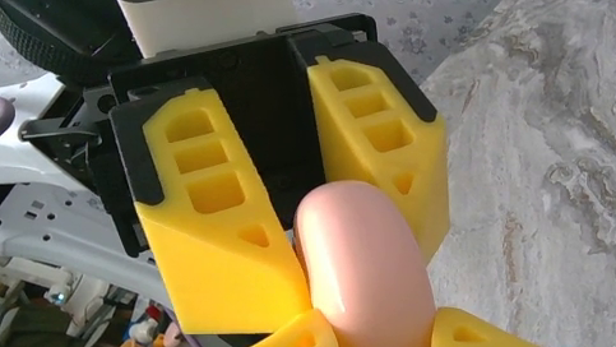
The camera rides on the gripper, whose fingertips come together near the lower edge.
Question: In the gripper's own coordinates, how far up or down is the pale pink earbud at (365, 264) from its approach axis (centimeters)? Round it. Don't use digits.
Answer: up two centimetres

Question: What's the distance to the pale pink earbud at (365, 264) from the camera position (centimeters)? Round it. Don't use digits.
Answer: eight centimetres

